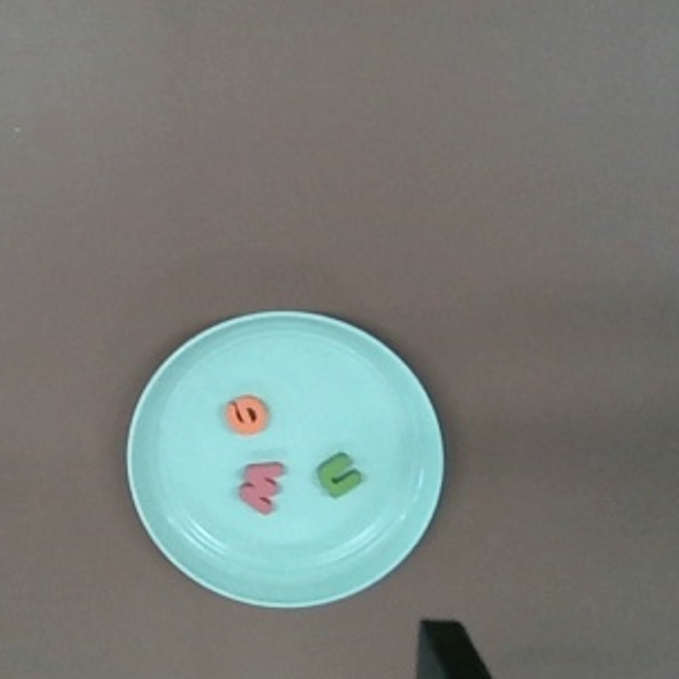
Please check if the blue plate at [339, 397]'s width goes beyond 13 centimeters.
yes
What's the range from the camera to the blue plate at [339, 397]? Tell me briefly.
Roughly 55.2 centimeters from the viewpoint.
